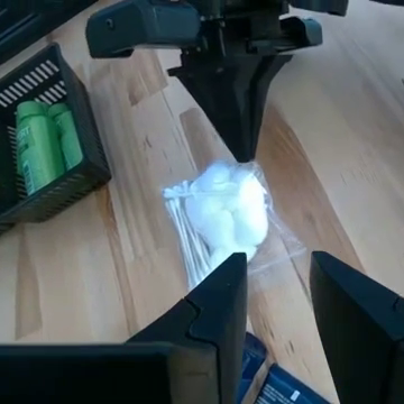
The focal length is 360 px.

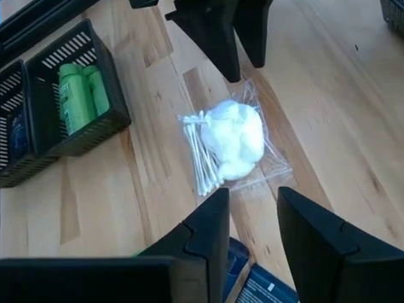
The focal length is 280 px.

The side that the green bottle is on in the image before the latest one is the left.
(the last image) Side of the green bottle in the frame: left.
